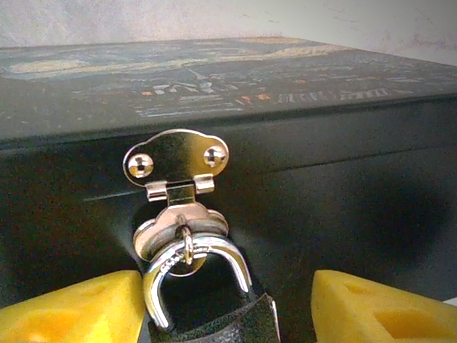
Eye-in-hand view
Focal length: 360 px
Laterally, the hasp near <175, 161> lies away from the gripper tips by 0.011 meters to the left.
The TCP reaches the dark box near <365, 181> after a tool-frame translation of 0.039 meters to the right, 0.021 meters up and 0.019 meters forward.
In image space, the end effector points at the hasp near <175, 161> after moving up.
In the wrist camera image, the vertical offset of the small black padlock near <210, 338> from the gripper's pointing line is 0.003 meters down.
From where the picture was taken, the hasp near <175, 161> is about 0.078 meters away.
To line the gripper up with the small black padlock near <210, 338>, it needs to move 0.004 meters to the left.
